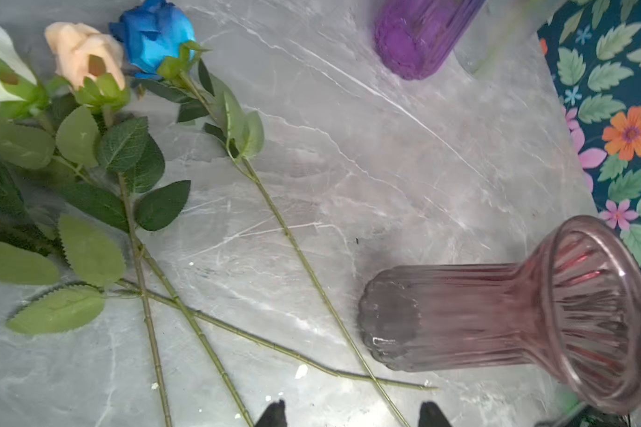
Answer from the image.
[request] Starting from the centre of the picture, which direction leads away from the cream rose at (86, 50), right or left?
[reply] right
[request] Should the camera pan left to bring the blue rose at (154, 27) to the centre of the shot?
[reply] yes
